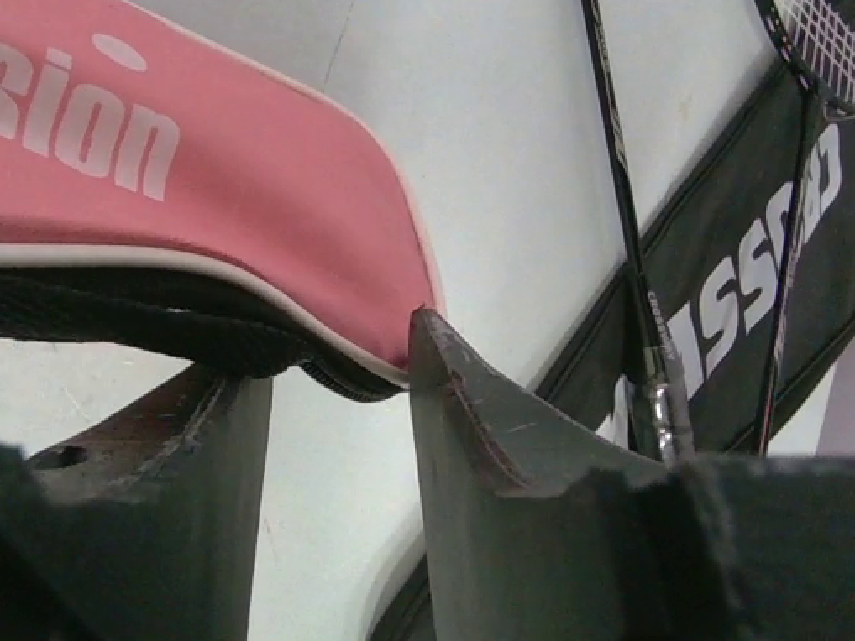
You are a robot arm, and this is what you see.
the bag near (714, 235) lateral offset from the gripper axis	20 centimeters to the right.
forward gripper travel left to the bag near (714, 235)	16 centimeters.
